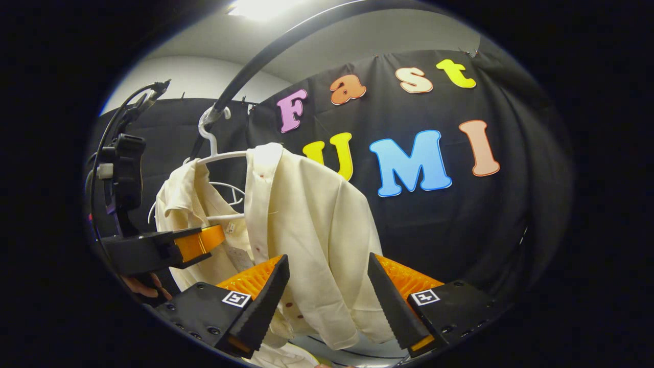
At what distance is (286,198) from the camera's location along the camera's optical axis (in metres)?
0.178

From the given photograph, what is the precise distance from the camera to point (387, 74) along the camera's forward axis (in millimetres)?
671

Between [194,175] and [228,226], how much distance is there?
4.19 inches

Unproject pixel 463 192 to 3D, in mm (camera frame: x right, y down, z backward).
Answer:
(606, 25, -551)

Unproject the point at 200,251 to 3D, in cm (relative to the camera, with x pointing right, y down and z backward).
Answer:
(-14.6, 8.2, -13.1)

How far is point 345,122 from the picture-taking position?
83.4cm

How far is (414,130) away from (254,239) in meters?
0.786

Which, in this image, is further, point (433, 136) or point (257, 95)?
point (257, 95)

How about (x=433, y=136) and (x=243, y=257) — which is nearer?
(x=243, y=257)

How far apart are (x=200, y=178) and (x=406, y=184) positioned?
74.5 cm

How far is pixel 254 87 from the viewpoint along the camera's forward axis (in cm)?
189.2

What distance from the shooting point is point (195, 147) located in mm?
269

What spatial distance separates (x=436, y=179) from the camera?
0.617 meters

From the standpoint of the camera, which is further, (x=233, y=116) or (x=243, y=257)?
(x=233, y=116)

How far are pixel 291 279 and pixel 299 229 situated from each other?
8.0 centimetres

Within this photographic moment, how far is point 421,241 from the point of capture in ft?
2.157

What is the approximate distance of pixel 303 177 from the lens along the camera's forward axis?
19.6 cm

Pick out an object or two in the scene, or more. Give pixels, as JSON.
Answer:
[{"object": "rail", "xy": [266, 55]}]
